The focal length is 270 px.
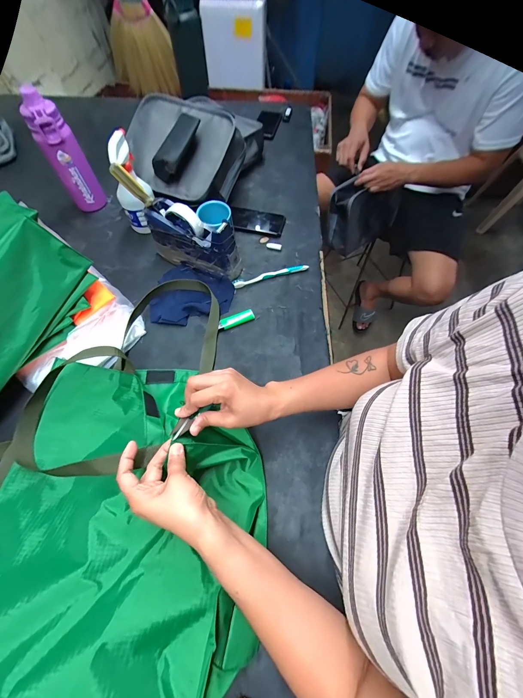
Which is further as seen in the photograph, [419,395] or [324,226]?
[324,226]

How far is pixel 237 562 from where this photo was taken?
0.269 m

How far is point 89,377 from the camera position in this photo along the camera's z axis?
447 mm

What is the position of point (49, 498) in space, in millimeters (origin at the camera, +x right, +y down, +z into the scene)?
(-296, 208, 377)

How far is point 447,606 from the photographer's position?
0.164 metres

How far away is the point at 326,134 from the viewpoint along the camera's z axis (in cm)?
126.4

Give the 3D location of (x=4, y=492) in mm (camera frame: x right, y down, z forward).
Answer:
(-360, 201, 379)

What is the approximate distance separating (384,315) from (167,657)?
1666 millimetres

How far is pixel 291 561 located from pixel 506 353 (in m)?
0.361

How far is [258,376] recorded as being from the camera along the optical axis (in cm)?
50.1

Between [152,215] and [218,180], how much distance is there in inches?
7.51

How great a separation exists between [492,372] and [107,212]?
85.4 centimetres

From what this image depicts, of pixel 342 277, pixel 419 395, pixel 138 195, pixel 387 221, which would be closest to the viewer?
pixel 419 395

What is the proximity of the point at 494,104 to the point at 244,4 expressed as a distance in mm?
1320

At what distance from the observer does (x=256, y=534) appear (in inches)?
14.63

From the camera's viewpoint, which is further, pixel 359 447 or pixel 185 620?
pixel 185 620

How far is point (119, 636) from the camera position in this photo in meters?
0.275

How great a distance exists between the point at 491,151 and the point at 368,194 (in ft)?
1.125

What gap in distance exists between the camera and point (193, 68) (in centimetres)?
79.3

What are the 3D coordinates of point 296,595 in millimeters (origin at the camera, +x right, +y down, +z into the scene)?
(36, 248, 271)

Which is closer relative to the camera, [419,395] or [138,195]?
[419,395]

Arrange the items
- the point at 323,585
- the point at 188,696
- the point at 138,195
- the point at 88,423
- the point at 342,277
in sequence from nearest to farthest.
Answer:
the point at 188,696 < the point at 323,585 < the point at 88,423 < the point at 138,195 < the point at 342,277

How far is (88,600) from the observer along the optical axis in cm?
30.2
